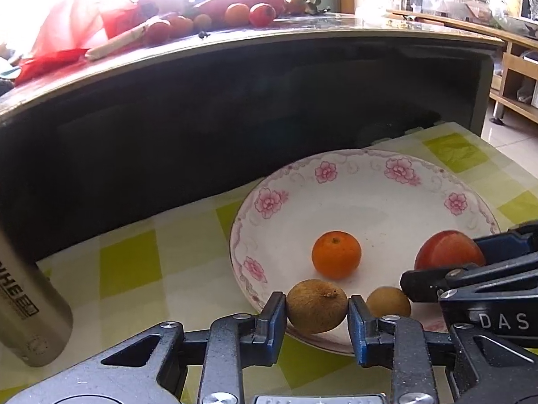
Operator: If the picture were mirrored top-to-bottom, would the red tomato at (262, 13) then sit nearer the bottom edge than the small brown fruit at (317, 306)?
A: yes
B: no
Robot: A
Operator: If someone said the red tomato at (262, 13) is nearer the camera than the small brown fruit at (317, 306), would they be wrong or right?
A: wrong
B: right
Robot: A
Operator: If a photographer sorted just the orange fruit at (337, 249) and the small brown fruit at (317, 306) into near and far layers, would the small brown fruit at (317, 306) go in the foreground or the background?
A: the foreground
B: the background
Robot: A
